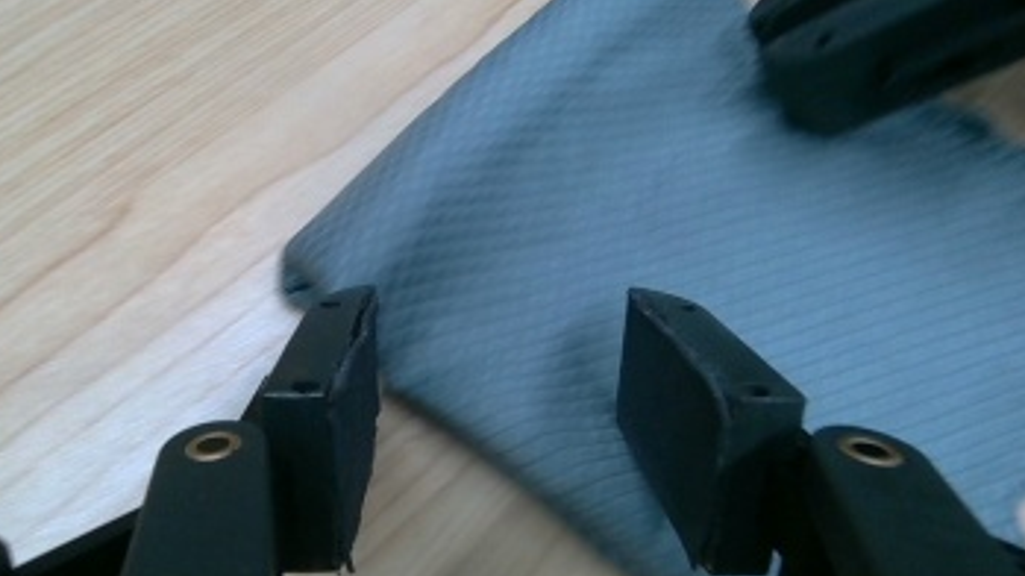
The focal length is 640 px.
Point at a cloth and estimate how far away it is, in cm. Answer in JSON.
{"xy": [697, 201], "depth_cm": 12.7}
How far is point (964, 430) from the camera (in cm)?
10.7
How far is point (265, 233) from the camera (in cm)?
12.5
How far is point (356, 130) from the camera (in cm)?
13.6
